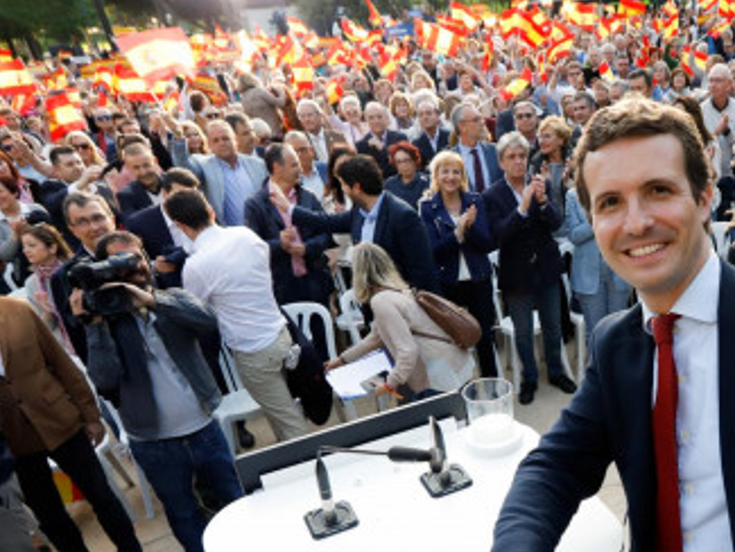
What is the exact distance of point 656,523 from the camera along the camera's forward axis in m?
1.43

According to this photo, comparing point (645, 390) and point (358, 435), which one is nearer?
point (645, 390)

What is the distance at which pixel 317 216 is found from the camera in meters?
5.32

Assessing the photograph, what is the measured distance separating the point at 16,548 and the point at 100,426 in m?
0.75

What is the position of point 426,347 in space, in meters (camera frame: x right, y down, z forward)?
(0.35, 0.41, 3.92)

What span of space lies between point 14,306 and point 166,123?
5.28 metres

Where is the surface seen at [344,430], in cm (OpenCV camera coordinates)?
(-7, 51, 227)

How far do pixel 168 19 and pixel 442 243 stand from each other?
4316cm

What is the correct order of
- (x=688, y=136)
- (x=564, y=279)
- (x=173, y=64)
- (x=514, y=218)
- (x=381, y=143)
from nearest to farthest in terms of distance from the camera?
(x=688, y=136)
(x=514, y=218)
(x=564, y=279)
(x=381, y=143)
(x=173, y=64)

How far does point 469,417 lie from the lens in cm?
237

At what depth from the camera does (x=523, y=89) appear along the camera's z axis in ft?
30.1

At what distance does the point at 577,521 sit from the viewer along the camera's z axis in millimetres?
1782

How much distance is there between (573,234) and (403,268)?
1390 mm

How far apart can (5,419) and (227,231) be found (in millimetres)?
1510

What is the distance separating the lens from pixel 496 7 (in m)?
40.9

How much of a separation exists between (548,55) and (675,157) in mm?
12370

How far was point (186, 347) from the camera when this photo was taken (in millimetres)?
3636

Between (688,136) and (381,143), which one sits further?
(381,143)

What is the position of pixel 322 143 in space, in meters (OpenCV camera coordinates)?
(-0.50, -1.58, 8.64)

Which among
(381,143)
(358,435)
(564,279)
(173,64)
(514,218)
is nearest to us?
(358,435)

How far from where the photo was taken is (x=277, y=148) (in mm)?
5677

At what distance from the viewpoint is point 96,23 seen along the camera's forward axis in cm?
4372

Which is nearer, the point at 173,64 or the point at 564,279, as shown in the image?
the point at 564,279
